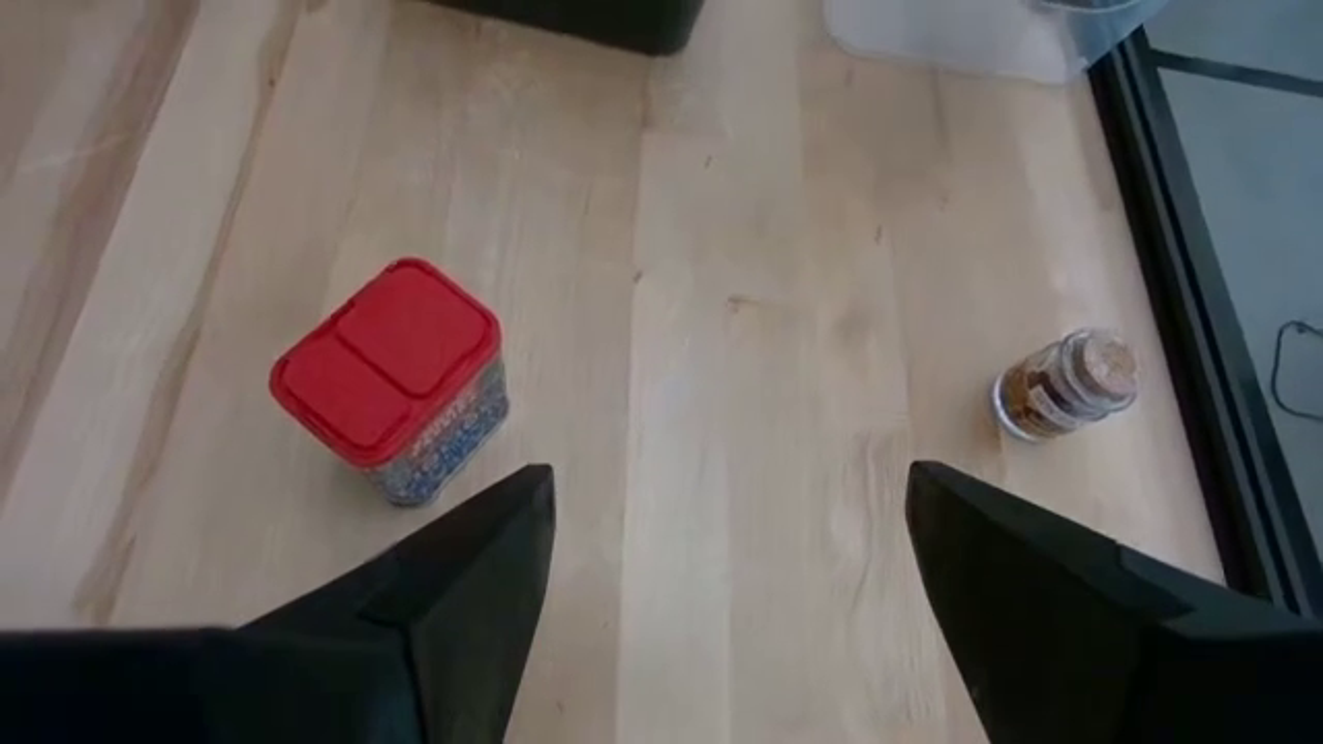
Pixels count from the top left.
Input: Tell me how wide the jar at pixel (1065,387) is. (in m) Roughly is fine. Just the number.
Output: 0.04
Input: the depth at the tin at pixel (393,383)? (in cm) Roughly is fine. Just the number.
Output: 21
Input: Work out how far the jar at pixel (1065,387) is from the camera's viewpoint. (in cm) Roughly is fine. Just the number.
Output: 30
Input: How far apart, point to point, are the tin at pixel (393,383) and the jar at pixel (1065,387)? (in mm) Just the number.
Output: 279
